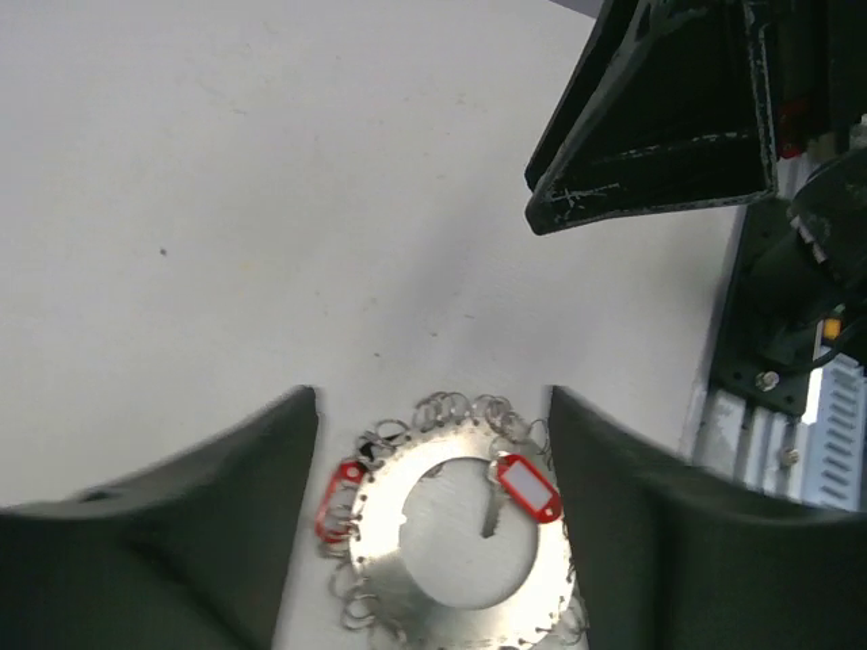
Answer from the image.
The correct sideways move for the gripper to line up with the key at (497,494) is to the right.
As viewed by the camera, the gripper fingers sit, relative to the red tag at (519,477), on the left.
